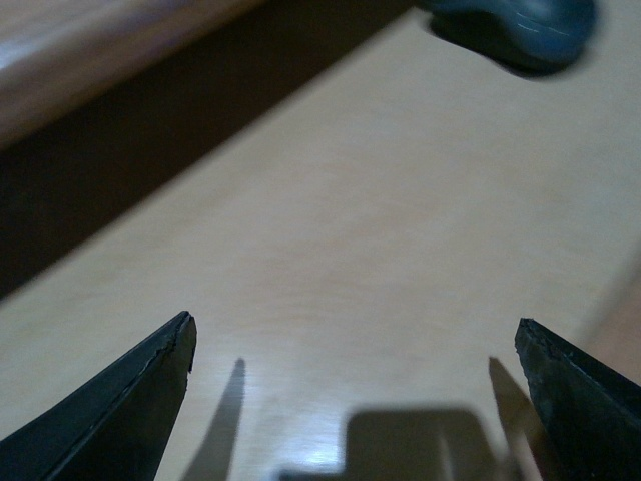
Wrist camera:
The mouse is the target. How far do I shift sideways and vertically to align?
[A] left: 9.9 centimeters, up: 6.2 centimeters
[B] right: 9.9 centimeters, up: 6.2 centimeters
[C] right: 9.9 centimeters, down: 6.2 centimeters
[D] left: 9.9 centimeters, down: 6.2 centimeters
[B]

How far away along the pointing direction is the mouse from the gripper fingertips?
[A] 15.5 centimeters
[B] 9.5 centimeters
[A]

